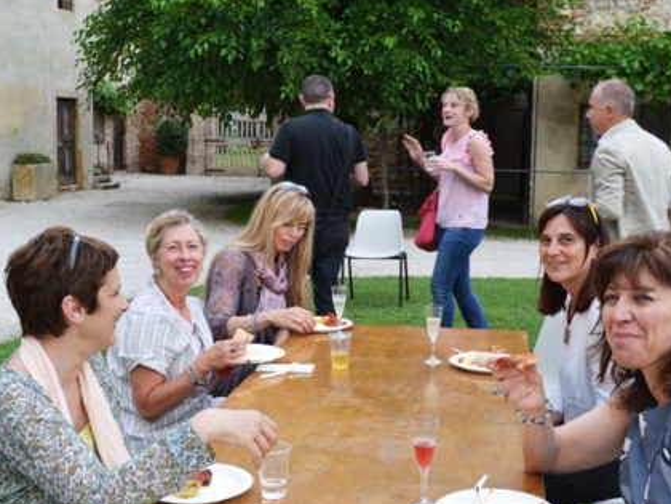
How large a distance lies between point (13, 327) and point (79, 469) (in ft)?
21.8

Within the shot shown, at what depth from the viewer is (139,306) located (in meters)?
3.43

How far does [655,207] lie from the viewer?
5.44m

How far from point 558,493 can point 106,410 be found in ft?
5.38

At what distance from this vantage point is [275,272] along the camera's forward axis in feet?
14.6

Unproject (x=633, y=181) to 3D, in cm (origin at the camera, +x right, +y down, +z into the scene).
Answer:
(168, -39, 540)

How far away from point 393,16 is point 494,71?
2233mm

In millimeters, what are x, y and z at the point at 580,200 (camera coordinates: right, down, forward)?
(900, -186, 3508)

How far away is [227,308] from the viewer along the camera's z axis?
4.20 meters

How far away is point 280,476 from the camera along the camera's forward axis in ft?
6.99

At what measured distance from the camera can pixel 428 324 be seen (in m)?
3.65

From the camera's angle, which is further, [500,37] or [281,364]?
[500,37]

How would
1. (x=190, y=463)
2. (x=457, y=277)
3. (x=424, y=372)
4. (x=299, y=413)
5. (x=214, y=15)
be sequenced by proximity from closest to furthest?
(x=190, y=463)
(x=299, y=413)
(x=424, y=372)
(x=457, y=277)
(x=214, y=15)

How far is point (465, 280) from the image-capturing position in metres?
6.58

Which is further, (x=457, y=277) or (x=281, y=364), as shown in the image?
(x=457, y=277)

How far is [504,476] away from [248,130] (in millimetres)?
31670

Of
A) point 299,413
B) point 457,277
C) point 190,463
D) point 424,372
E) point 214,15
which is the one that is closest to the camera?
point 190,463

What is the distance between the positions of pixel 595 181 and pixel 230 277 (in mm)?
2422

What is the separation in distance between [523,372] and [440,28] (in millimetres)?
13279

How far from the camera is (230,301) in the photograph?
4209mm

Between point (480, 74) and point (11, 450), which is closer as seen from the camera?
point (11, 450)

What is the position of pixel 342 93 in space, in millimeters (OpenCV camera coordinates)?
(111, -2523, 15274)

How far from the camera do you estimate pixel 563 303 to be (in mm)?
3713
